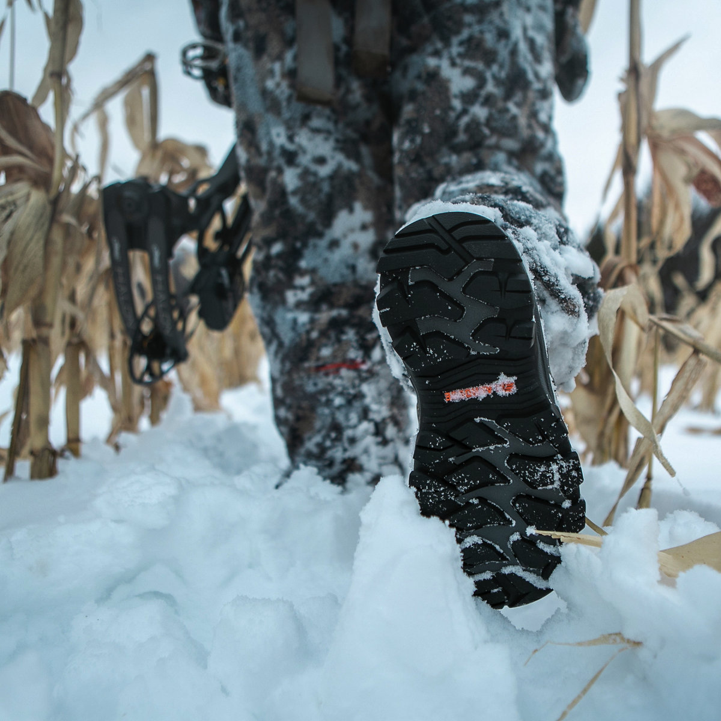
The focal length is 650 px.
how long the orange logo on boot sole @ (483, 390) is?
approx. 5 centimeters
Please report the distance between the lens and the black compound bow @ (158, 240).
approx. 90 centimeters
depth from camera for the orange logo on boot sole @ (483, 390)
approx. 45 centimeters
